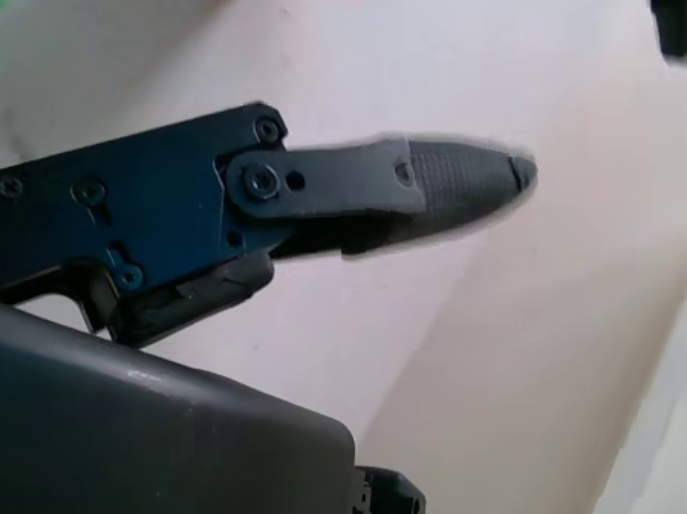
- Could you check if pixel (87, 204) is closer to the camera than 6 centimetres?
- no
- Could you check if pixel (187, 219) is closer to the camera than 6 centimetres?
- no
- Could you check if pixel (527, 320) is closer to the camera than 140 centimetres?
- yes
- Could you check if pixel (683, 427) is closer to the camera than 200 centimetres?
- yes
- Could you check if pixel (107, 265) is closer to the camera than 20 centimetres?
- yes
- Could you check if pixel (74, 39) is closer to the camera than 50 centimetres?
- yes
